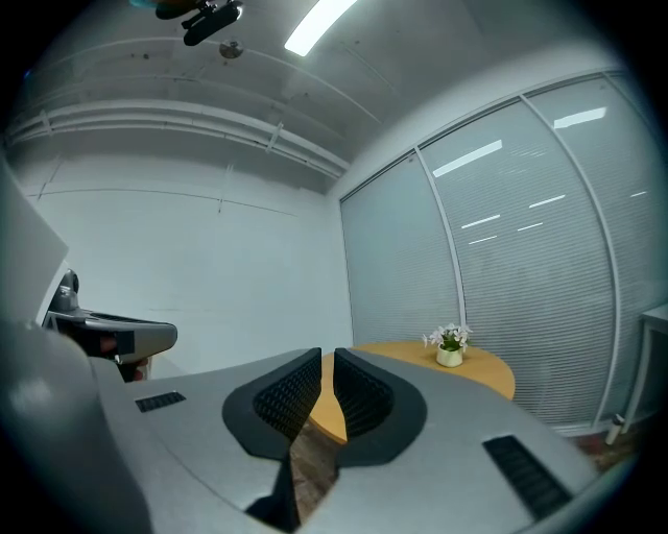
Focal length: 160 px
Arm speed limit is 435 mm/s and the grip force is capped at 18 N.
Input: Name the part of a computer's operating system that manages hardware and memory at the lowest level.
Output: The kernel
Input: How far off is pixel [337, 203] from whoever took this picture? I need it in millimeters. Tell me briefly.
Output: Looks like 1848 millimeters.
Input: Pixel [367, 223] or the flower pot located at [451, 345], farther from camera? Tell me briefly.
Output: It's pixel [367, 223].
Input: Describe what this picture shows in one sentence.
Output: A fisheye view past a gripper's dark jaws shows a room with a white wall, glass panels with blinds, and a rounded wooden table holding a small potted plant with white flowers.
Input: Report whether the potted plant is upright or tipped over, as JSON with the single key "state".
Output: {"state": "upright"}
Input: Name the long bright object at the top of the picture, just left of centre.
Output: A ceiling light
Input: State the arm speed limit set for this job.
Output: 435 mm/s
